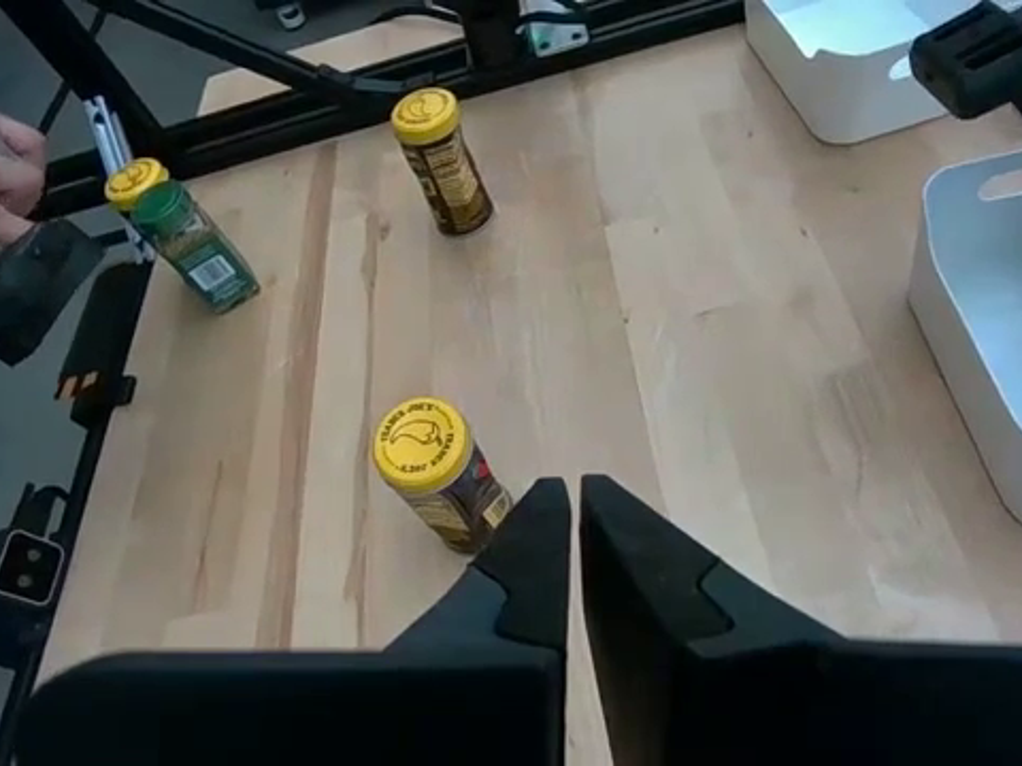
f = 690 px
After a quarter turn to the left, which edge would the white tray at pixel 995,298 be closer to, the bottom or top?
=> top
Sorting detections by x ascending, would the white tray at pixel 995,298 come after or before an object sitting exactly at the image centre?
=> after
